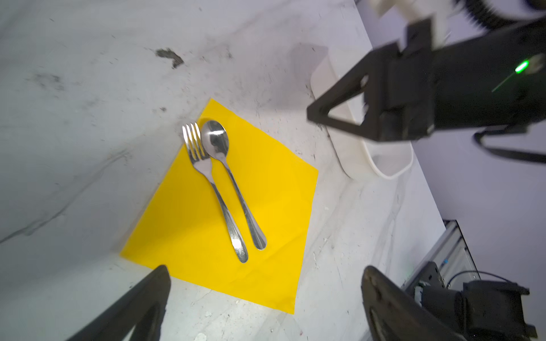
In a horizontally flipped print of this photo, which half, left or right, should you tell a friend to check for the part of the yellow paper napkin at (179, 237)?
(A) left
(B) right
(B)
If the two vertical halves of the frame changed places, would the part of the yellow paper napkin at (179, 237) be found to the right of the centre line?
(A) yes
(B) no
(A)
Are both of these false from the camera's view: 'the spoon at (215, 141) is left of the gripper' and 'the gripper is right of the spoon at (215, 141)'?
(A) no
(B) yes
(A)
